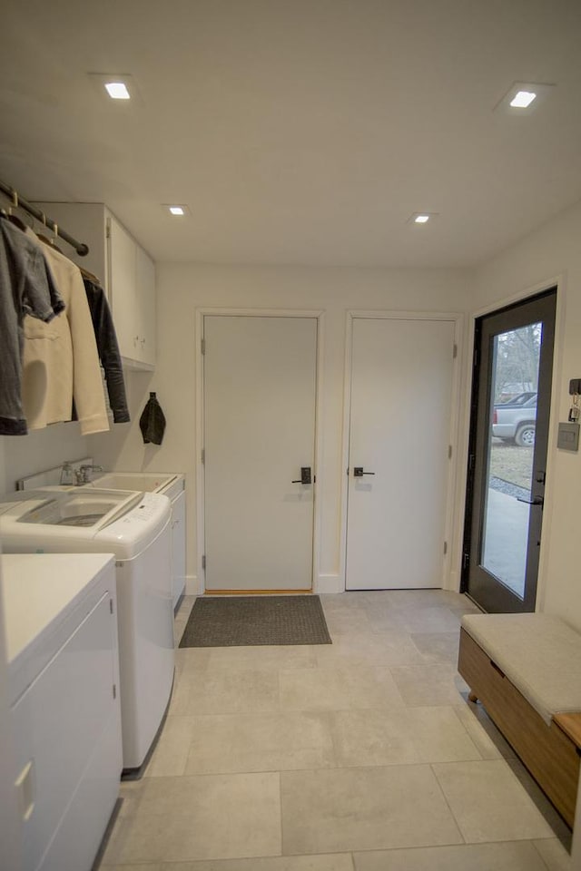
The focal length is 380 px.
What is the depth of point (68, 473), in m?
2.391
